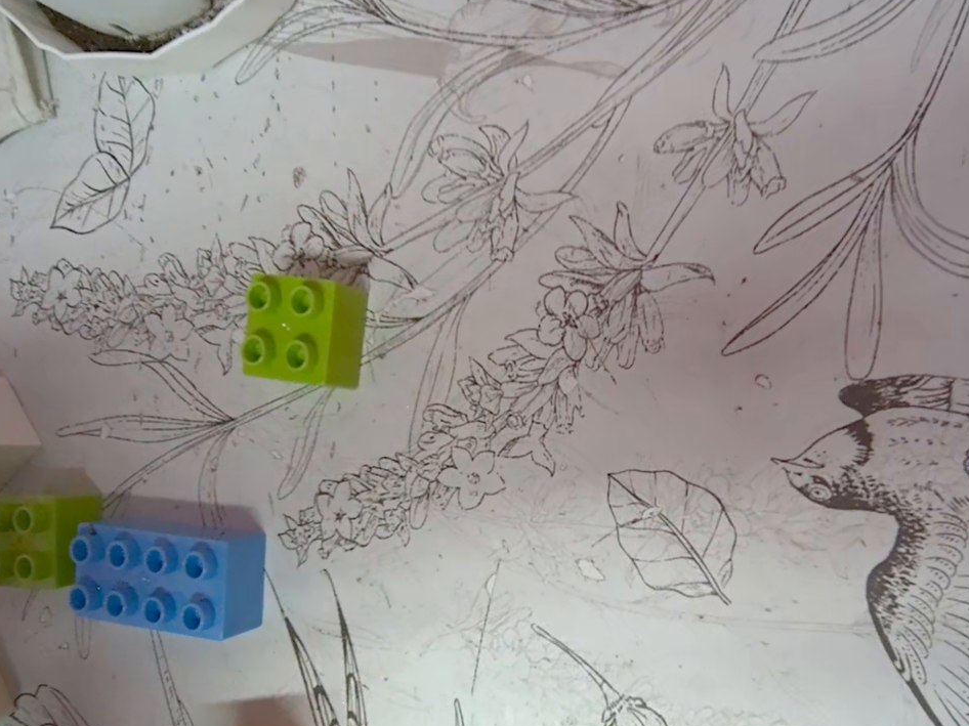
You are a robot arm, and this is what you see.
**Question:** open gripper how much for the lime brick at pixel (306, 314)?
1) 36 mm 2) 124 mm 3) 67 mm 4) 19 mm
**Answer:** 1

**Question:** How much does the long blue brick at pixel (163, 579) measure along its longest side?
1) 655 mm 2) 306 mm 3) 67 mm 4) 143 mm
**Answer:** 3

